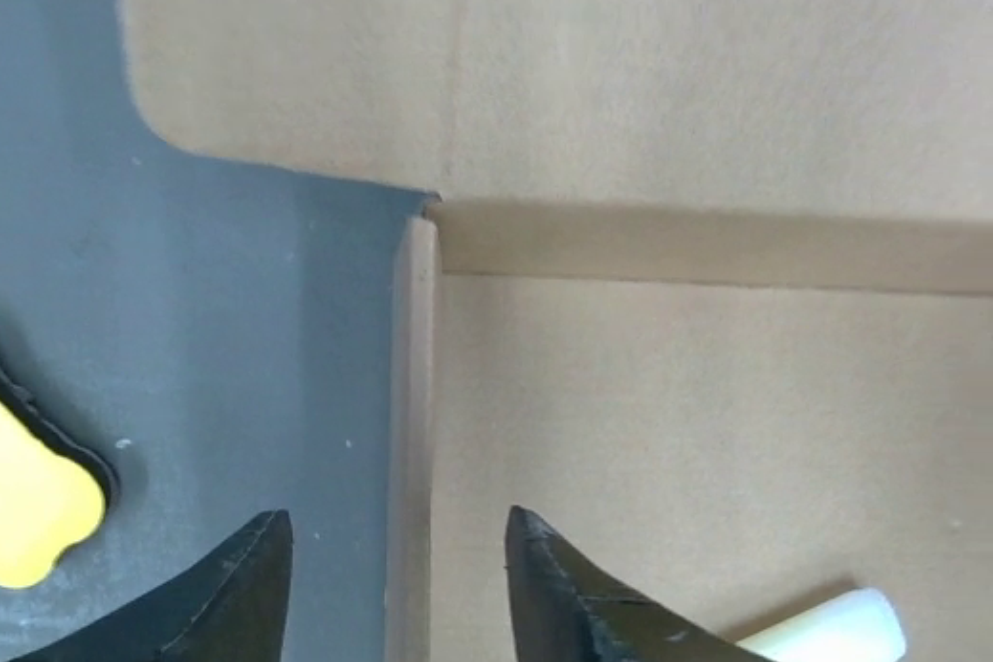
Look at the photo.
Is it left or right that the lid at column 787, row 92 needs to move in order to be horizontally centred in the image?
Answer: Left
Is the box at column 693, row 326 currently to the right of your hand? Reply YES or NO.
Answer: YES
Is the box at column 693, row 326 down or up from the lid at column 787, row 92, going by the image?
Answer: Down
